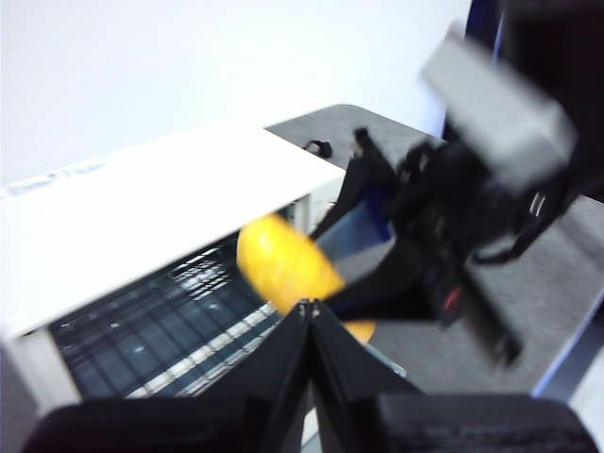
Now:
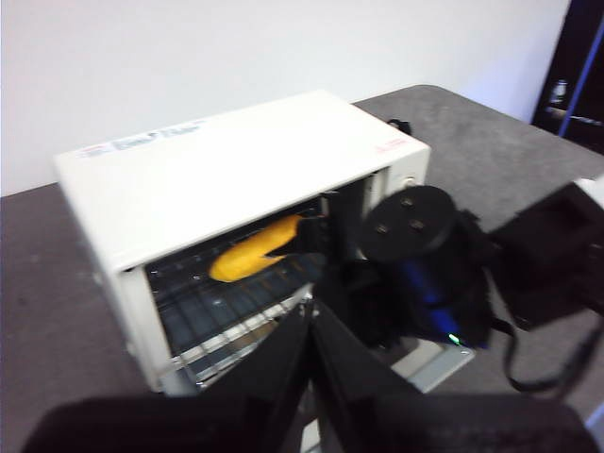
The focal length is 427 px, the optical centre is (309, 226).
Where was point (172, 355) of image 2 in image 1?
hidden
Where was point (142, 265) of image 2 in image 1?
[46, 325]
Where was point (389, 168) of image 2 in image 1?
[309, 196]
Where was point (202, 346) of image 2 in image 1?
hidden
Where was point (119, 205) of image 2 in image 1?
[14, 259]
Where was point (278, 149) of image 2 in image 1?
[194, 183]
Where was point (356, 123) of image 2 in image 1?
[273, 151]
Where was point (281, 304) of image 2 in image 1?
[209, 344]
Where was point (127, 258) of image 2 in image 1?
[28, 320]
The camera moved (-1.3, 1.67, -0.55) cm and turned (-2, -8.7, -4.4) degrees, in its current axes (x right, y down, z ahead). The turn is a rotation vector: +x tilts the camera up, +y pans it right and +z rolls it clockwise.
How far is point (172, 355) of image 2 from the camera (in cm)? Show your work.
In image 1: hidden, so can't triangulate
Depth ≈ 42.9 cm
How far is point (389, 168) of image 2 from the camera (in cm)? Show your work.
In image 1: (309, 196)
Lens distortion: small
Without the rotation = (309, 196) rotated by (2, 8.7, 4.4) degrees = (377, 183)
Disparity in y = 183 - 168 = 15 px
Pixels from centre = 183 - 226 = -43 px
Depth = (focal length * move down - pixels from centre * move ahead) / disparity = (427 * 1.67 - (-43) * (-0.55)) / 15 = (713.09 - 23.65) / 15 = 689.44 / 15 = 46.0 cm
